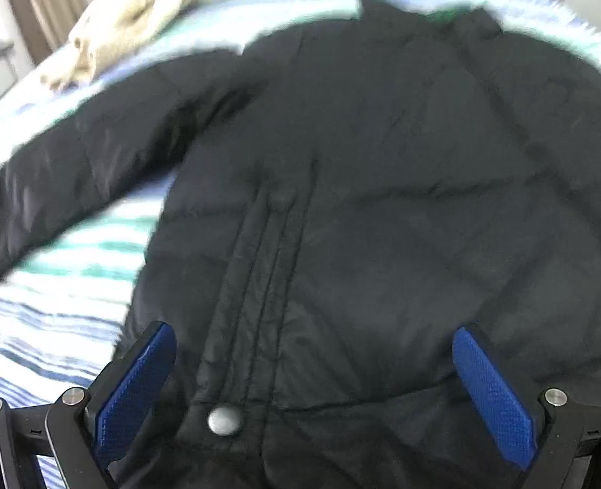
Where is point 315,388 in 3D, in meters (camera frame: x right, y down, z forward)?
(0.006, 0.060, 0.127)

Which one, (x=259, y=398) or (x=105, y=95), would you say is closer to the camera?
(x=259, y=398)

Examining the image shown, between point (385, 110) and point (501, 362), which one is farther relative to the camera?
point (385, 110)

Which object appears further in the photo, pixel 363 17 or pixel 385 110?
pixel 363 17

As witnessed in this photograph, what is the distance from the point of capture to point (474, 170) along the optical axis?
0.168 meters

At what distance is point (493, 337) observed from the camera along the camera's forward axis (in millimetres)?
116

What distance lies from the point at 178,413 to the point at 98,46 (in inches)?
18.76

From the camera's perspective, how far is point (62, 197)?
215 mm

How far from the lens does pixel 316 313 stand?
143 millimetres

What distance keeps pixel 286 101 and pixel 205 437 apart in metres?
0.229

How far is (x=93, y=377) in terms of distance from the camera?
0.146 metres

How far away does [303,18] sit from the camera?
0.410 metres

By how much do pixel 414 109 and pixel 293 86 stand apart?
0.335 feet

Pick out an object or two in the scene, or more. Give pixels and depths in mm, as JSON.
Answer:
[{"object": "large black puffer jacket", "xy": [412, 208], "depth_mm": 164}, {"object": "silver snap button", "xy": [223, 420], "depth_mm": 120}, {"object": "striped bed", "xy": [62, 305], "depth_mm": 177}, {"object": "cream towel", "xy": [143, 3], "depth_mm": 472}]

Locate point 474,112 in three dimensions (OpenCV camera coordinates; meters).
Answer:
(0.134, -0.101, 0.214)

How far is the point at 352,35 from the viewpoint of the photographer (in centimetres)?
30.9

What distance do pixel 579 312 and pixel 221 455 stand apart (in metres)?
0.160

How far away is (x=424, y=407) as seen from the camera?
0.117 meters
